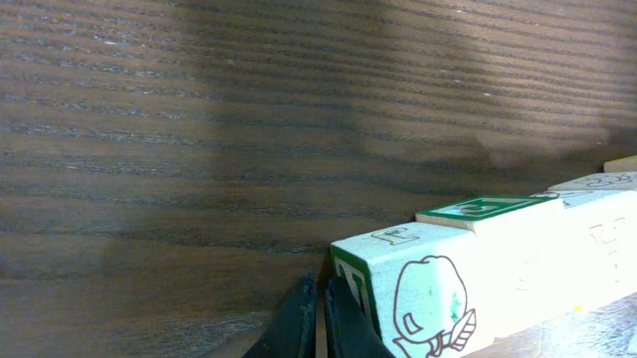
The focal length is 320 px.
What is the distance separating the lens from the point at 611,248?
92 millimetres

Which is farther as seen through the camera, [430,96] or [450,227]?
[430,96]

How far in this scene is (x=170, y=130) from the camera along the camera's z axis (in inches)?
3.48

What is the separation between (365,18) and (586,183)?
0.10 m

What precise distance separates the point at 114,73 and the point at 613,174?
174 mm

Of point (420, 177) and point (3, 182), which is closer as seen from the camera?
point (3, 182)

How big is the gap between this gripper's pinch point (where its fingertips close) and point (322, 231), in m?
0.02

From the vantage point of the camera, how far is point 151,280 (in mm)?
86

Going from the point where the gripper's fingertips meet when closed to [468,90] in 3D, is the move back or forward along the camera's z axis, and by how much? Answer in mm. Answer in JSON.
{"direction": "forward", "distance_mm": 21}

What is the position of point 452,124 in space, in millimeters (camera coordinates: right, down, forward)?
(46, -19, 113)

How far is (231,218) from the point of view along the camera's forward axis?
9.2 centimetres

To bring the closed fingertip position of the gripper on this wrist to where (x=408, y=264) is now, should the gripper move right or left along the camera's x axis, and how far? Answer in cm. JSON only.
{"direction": "right", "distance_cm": 2.2}

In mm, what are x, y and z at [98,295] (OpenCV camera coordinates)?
(-58, 30, 82)

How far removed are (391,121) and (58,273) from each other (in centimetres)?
10.3

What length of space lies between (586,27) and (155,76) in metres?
0.17

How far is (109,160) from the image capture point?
8.4cm

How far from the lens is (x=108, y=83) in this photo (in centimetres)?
8.4

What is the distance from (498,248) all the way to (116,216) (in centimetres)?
9.9

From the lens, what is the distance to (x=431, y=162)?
111mm

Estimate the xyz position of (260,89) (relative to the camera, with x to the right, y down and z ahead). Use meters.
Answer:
(-0.018, -0.027, 0.095)

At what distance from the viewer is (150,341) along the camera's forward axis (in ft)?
0.28

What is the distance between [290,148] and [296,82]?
0.067ft

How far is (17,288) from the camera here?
0.255 ft

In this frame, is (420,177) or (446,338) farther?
(420,177)

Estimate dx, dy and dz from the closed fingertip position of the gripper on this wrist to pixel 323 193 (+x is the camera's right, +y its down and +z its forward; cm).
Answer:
(0.2, -3.0, 0.5)
